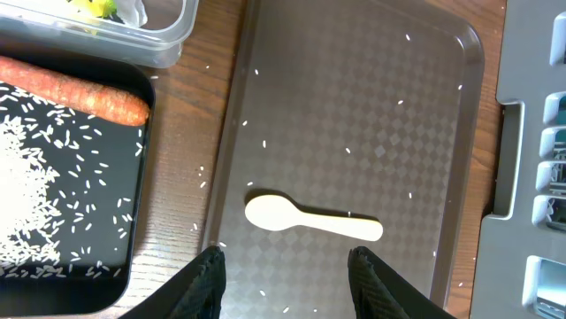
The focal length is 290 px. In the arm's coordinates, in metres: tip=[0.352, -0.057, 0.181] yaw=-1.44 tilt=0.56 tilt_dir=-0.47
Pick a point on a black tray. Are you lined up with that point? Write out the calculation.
Black tray: pixel (54, 295)
Spot straight below the gripper: (217, 195)
Offset right in the image ≈ -0.127 m
Offset up in the image ≈ -0.073 m
Image right, in the arm's axes = (cos(yaw), sin(yaw)) = (cos(-1.44), sin(-1.44)) = (0.130, -0.991)
Image up, in the arm's axes = (-sin(yaw), cos(yaw)) = (0.991, 0.130)
Move = offset right * image right + offset up * image up = -0.127 * (0.130, -0.991) + (-0.073) * (0.991, 0.130) = (-0.089, 0.116) m
Goal = tip + move = (0.352, -0.057) + (-0.089, 0.116) = (0.263, 0.059) m
Distance to move = sqrt((-0.089)^2 + 0.116^2) = 0.146 m
Lined up (within 0.02 m)? 0.146 >= 0.02, so no
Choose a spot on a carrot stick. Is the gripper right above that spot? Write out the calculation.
Carrot stick: pixel (91, 97)
Spot straight below the gripper: (217, 195)
Offset right in the image ≈ -0.097 m
Offset up in the image ≈ 0.080 m
Image right, in the arm's axes = (cos(yaw), sin(yaw)) = (cos(-1.44), sin(-1.44)) = (0.130, -0.991)
Image up, in the arm's axes = (-sin(yaw), cos(yaw)) = (0.991, 0.130)
Move = offset right * image right + offset up * image up = -0.097 * (0.130, -0.991) + 0.080 * (0.991, 0.130) = (0.067, 0.107) m
Goal = tip + move = (0.352, -0.057) + (0.067, 0.107) = (0.419, 0.050) m
Distance to move = sqrt(0.067^2 + 0.107^2) = 0.126 m
Lined up (within 0.02 m)? 0.126 >= 0.02, so no
